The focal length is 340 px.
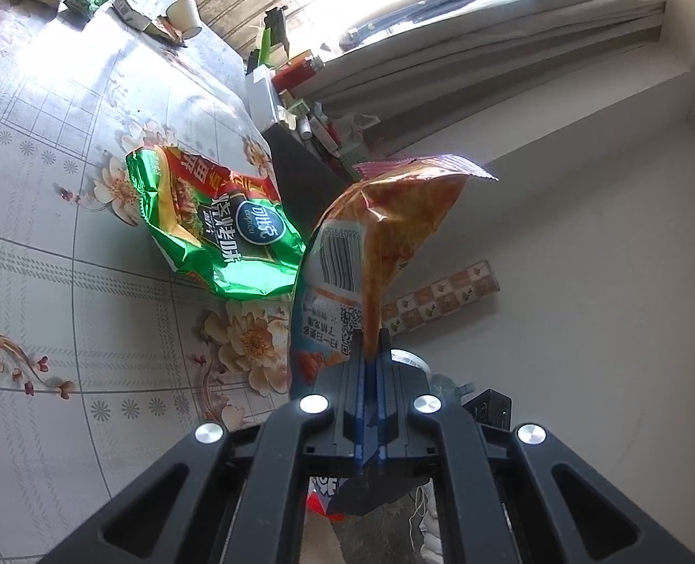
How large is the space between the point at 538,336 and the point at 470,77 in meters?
1.358

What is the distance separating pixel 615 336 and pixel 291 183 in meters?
1.826

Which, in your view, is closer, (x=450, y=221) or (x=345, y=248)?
(x=345, y=248)

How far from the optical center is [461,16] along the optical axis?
0.928m

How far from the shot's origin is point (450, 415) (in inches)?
2.90

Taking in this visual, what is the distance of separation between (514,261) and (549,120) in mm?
807

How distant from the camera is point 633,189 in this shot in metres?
1.415

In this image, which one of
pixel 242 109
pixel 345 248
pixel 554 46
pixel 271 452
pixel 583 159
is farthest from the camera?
pixel 583 159

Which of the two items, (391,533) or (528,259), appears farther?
(528,259)

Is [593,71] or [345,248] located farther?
[593,71]

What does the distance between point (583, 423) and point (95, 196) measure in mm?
2103

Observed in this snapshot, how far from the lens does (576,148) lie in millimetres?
1296

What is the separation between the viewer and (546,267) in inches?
63.86

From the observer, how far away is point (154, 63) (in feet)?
1.119

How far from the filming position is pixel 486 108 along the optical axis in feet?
4.365

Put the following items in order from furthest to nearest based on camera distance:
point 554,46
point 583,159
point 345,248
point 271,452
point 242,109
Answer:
point 583,159 > point 554,46 > point 242,109 > point 345,248 > point 271,452

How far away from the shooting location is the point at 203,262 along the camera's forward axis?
0.738ft

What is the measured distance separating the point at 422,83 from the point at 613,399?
1.929 meters

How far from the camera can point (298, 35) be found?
1.579 meters

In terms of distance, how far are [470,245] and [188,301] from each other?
5.858 ft

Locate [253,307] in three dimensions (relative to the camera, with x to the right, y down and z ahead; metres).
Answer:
(-0.106, 0.029, 0.365)

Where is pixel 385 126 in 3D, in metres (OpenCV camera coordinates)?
(0.170, -0.716, 1.427)

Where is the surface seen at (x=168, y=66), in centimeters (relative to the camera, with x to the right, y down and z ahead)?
(-27.9, -31.6, 37.5)
